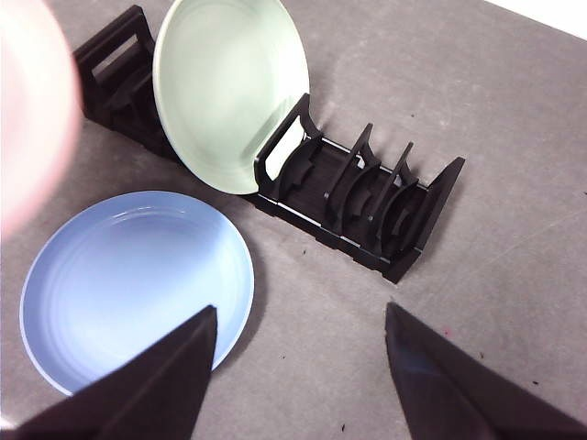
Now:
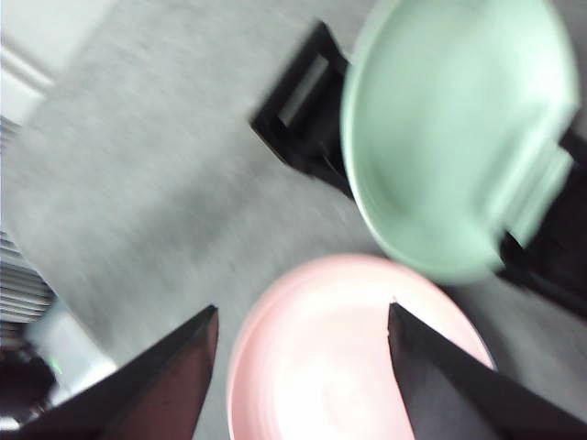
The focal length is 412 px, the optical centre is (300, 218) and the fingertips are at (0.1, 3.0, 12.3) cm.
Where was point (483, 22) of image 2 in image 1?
[255, 27]
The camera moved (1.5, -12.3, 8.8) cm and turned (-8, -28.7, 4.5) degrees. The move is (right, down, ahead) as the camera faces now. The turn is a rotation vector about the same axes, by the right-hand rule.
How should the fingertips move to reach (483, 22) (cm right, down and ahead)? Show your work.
Match in image 1: (255, 27)
Lens distortion: small
With the camera's turn undone = (255, 27) rotated by (8, 28.7, -4.5) degrees = (455, -70)
Shift in y = -70 - 22 = -92 px
Pixels from centre = -70 - 218 = -288 px
Depth = (focal length · move down - pixels from centre · move ahead) / shift = (412 · (-12.3) - (-288) · 8.8) / (-92) = (-5067.6 - (-2534.4)) / (-92) = -2533.2 / (-92) = 27.5 cm
Right of the camera ≈ 12.1 cm
Down from the camera ≈ -13.1 cm
From the fingertips = (right, down, depth) - fingertips = (12.1, -13.1, 27.5) - (0.1, 3.0, 12.3) = (12.0, -16.1, 15.2) cm
Would closing now pinch that exact spot? no
